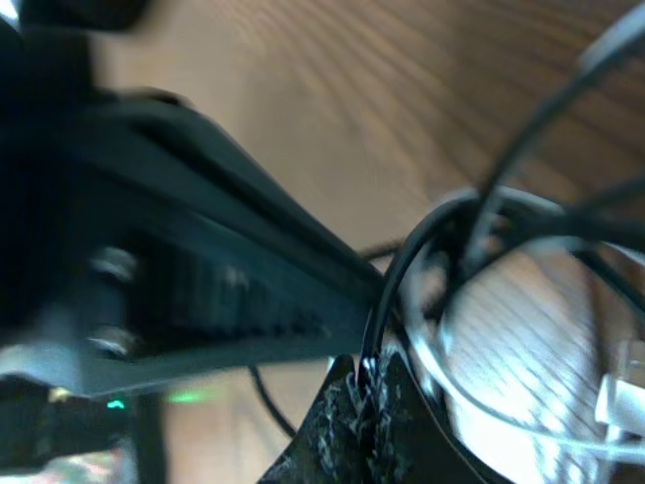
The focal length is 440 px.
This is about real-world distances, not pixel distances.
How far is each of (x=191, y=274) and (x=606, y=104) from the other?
144mm

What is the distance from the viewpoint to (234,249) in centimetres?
9.6

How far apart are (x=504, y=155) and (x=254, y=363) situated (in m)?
0.13

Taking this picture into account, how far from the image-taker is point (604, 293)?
5.26 inches

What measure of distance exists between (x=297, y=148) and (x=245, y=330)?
0.756ft

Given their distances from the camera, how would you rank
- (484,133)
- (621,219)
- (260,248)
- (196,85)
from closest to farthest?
(260,248) → (621,219) → (484,133) → (196,85)

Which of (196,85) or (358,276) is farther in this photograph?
(196,85)

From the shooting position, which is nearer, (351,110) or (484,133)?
(484,133)

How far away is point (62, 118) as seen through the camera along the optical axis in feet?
0.32

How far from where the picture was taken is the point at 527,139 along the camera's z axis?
164mm

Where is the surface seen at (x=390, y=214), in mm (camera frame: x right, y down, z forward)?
(36, -14, 225)

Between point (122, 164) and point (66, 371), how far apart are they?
0.05 m

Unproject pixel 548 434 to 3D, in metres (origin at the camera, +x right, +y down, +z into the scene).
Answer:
(0.077, 0.066, 0.142)

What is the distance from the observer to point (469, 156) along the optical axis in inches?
7.37

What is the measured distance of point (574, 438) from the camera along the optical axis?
5.31 inches

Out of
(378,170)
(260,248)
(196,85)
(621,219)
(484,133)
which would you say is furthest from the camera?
(196,85)

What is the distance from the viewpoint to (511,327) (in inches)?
6.27

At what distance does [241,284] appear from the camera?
0.10 m

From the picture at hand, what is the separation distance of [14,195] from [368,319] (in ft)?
0.25

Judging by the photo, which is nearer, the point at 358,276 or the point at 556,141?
the point at 358,276

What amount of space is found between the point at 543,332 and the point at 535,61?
106mm

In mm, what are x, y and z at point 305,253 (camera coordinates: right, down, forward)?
(-4, 3, 104)

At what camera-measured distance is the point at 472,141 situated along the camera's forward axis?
18.7cm
